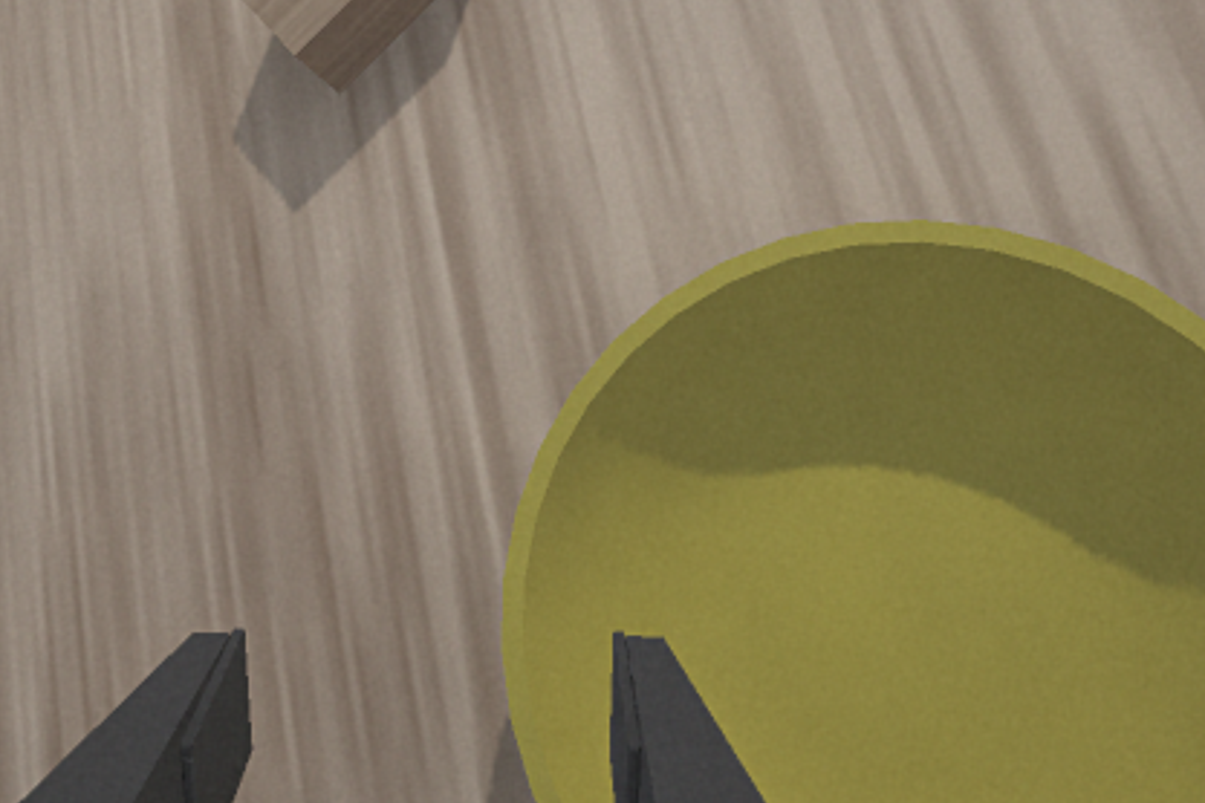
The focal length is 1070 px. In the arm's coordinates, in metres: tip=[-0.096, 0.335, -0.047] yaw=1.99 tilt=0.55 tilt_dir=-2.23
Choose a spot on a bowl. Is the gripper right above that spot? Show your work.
Bowl: at (978, 608)
Spot straight below the gripper: (510, 658)
Offset right in the image ~ 0.060 m
Offset up in the image ~ 0.007 m
Image right, in the arm's axes = (cos(yaw), sin(yaw)) = (cos(1.99), sin(1.99)) = (-0.407, 0.913)
Image up, in the arm's axes = (-sin(yaw), cos(yaw)) = (-0.913, -0.407)
Move = offset right * image right + offset up * image up = 0.060 * (-0.407, 0.913) + 0.007 * (-0.913, -0.407) = (-0.031, 0.052) m
New position = tip + move = (-0.096, 0.335) + (-0.031, 0.052) = (-0.127, 0.387) m
Length of the move = sqrt((-0.031)**2 + 0.052**2) = 0.061 m
Lined up (within 0.02 m)? 0.061 >= 0.02, so no
